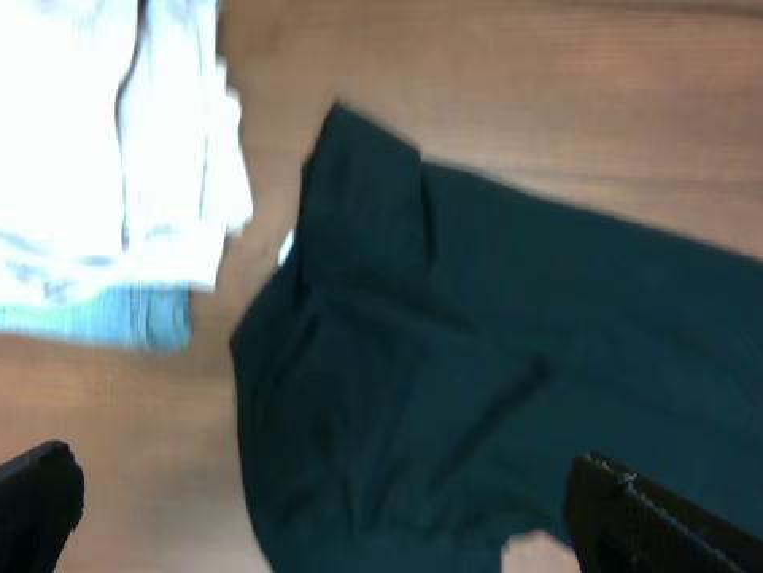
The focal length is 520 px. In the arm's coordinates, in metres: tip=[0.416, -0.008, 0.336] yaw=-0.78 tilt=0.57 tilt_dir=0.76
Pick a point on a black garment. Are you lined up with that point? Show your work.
Black garment: at (488, 333)
Going straight down, the gripper lands at: (312, 372)
Gap right in the picture ≈ 0.151 m
Gap up in the picture ≈ 0.035 m
Picture right, in the arm's axes = (cos(yaw), sin(yaw)) = (cos(-0.78), sin(-0.78)) = (0.711, -0.703)
Picture up, in the arm's axes = (-sin(yaw), cos(yaw)) = (0.703, 0.711)
Move = gap right × picture right + gap up × picture up = 0.151 × (0.711, -0.703) + 0.035 × (0.703, 0.711) = (0.132, -0.081) m
Goal = tip + move = (0.416, -0.008) + (0.132, -0.081) = (0.548, -0.089) m
Length of the move = √(0.132² + (-0.081)²) = 0.155 m
Lined up (within 0.02 m)? 0.155 ≥ 0.02, so no
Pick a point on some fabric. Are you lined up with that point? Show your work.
Fabric: at (46, 204)
Going straight down, the gripper lands at: (312, 372)
Gap right in the picture ≈ -0.203 m
Gap up in the picture ≈ 0.126 m
Picture right, in the arm's axes = (cos(yaw), sin(yaw)) = (cos(-0.78), sin(-0.78)) = (0.711, -0.703)
Picture up, in the arm's axes = (-sin(yaw), cos(yaw)) = (0.703, 0.711)
Move = gap right × picture right + gap up × picture up = -0.203 × (0.711, -0.703) + 0.126 × (0.703, 0.711) = (-0.056, 0.232) m
Goal = tip + move = (0.416, -0.008) + (-0.056, 0.232) = (0.360, 0.224) m
Length of the move = √((-0.056)² + 0.232²) = 0.239 m
Lined up (within 0.02 m)? 0.239 ≥ 0.02, so no
